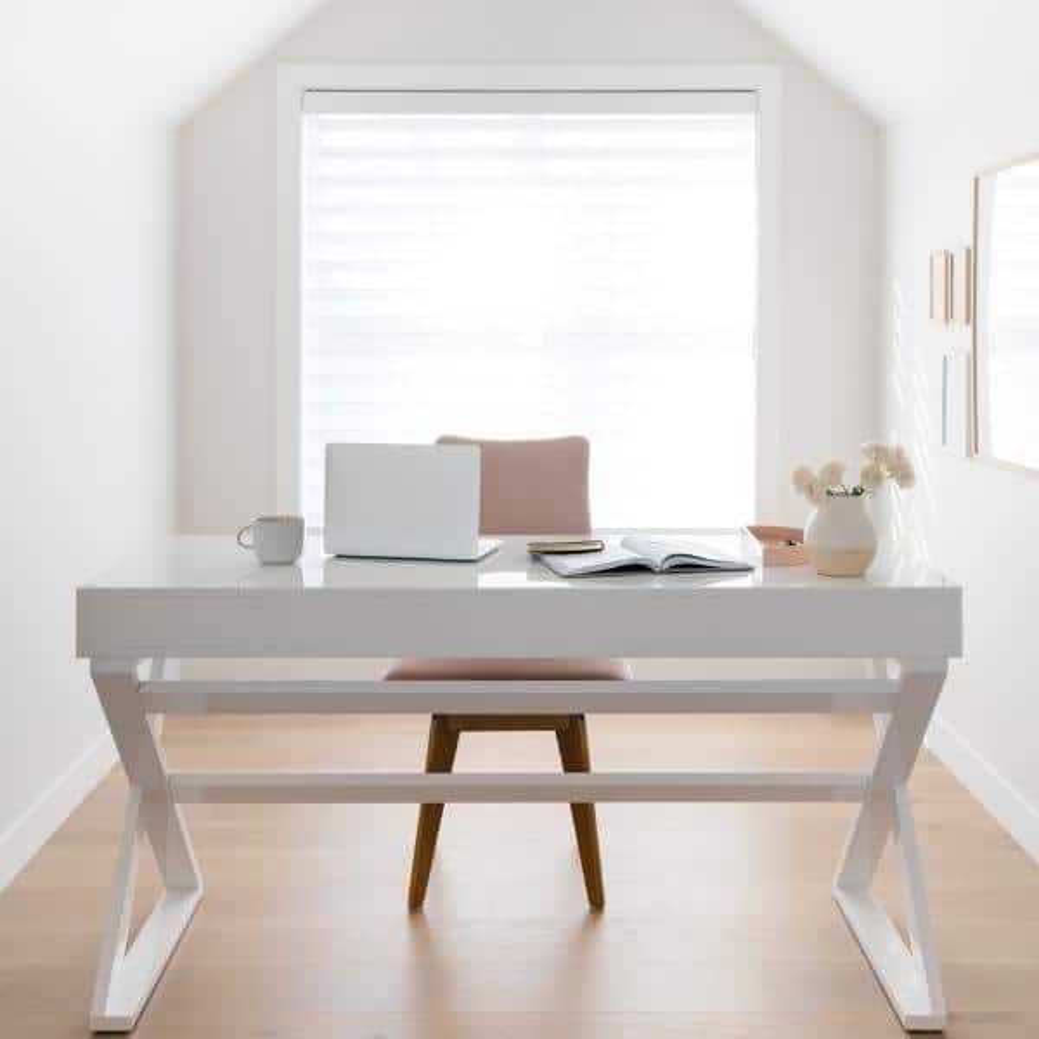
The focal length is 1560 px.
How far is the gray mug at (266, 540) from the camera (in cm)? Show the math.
Opposite edges: (236, 539), (304, 539)
Physical span ≈ 12.3 cm
Span in pixels = 304 - 236 = 68 px
Depth = focal length · physical span / span in pixels = 1560 · 12.3 / 68 = 282.2 cm
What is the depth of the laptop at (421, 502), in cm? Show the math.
Opposite edges: (323, 540), (498, 541)
Physical span ≈ 31.5 cm
Span in pixels = √((498 - 323)² + (541 - 540)²) = 175 px
Depth = focal length · physical span / span in pixels = 1560 · 31.5 / 175 = 280.8 cm
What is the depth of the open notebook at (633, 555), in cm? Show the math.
Opposite edges: (545, 566), (747, 559)
Physical span ≈ 35.4 cm
Span in pixels = √((747 - 545)² + (566 - 559)²) = 202 px
Depth = focal length · physical span / span in pixels = 1560 · 35.4 / 202 = 273.4 cm
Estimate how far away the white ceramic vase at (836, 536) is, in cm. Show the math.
Opposite edges: (841, 495), (841, 578)
Physical span ≈ 14.1 cm
Span in pixels = 578 - 495 = 83 px
Depth = focal length · physical span / span in pixels = 1560 · 14.1 / 83 = 265.0 cm
